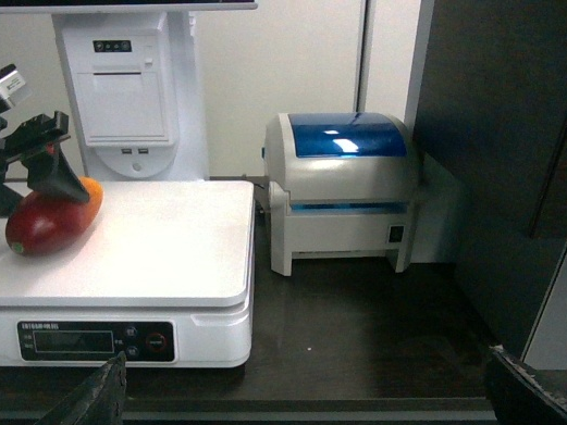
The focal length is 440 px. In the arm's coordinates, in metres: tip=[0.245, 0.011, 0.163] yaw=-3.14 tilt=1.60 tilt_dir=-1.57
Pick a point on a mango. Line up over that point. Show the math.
Mango: pixel (54, 220)
Spot straight below the gripper: below the image
Offset right in the image ~ -0.195 m
Offset up in the image ~ 0.280 m
Image right, in the arm's axes = (cos(yaw), sin(yaw)) = (cos(-3.14), sin(-3.14)) = (-1.000, -0.002)
Image up, in the arm's axes = (-sin(yaw), cos(yaw)) = (0.002, -1.000)
Move = offset right * image right + offset up * image up = -0.195 * (-1.000, -0.002) + 0.280 * (0.002, -1.000) = (0.196, -0.280) m
Target = tip + move = (0.245, 0.011) + (0.196, -0.280) = (0.441, -0.269) m
Distance to move = sqrt(0.196**2 + (-0.280)**2) = 0.342 m
Lined up to begin with (within 0.02 m)? 0.342 >= 0.02, so no
